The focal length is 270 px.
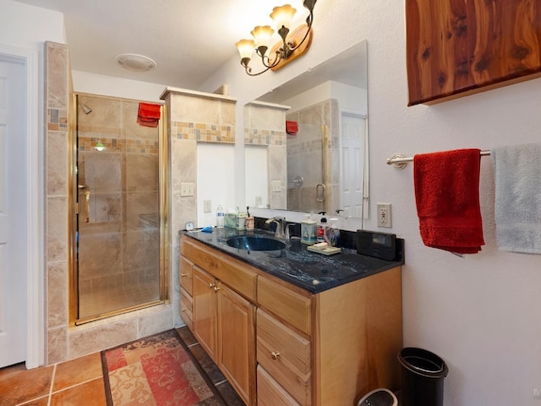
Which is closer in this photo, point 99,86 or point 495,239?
point 495,239

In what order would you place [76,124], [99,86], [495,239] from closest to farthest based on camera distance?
[495,239]
[76,124]
[99,86]

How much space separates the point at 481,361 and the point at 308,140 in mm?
1340

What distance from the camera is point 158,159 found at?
2.37 m

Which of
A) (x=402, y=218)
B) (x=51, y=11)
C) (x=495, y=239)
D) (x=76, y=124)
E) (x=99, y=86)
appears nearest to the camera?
(x=495, y=239)

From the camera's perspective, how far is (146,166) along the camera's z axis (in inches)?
96.1

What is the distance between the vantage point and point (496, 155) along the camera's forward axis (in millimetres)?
898

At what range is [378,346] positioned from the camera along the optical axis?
1.14m

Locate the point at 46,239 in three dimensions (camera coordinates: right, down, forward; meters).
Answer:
(-1.49, 0.24, 1.75)

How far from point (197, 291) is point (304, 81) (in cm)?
158

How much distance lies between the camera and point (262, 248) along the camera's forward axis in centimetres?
187

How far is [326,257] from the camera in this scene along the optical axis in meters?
1.31

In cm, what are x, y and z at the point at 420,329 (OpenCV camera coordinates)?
(66, 56, 119)

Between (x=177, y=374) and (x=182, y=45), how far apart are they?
2.45 metres

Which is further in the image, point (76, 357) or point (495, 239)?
point (76, 357)

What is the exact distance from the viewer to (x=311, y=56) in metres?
1.65

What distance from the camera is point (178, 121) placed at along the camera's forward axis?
2.22m

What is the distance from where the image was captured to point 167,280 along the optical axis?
2365mm

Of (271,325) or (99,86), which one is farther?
(99,86)

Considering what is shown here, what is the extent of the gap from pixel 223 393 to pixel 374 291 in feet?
3.63

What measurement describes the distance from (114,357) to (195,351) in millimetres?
573

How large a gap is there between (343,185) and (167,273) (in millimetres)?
1750

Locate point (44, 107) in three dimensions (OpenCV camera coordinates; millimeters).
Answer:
(-1493, -628, 1734)
